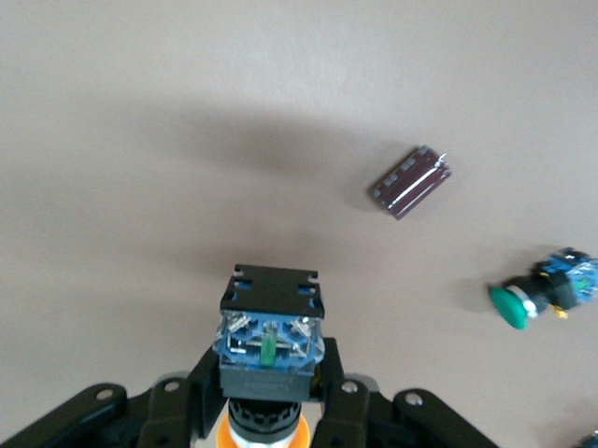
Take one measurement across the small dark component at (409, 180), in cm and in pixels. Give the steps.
Physical size ≈ 5.5 cm
Edge pixels: (379, 207), (439, 154)
Apparent size = √((439 − 379)² + (207 − 154)²) = 80 px
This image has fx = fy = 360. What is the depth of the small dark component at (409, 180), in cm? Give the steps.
Depth = focal length × physical size ÷ apparent size = 360 × 5.5 ÷ 80 = 24.8 cm
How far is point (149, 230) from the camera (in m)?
0.287
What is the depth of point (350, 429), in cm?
9.1
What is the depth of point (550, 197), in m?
0.290
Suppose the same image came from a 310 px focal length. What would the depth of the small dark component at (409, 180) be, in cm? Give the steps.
Depth = focal length × physical size ÷ apparent size = 310 × 5.5 ÷ 80 = 21.3 cm
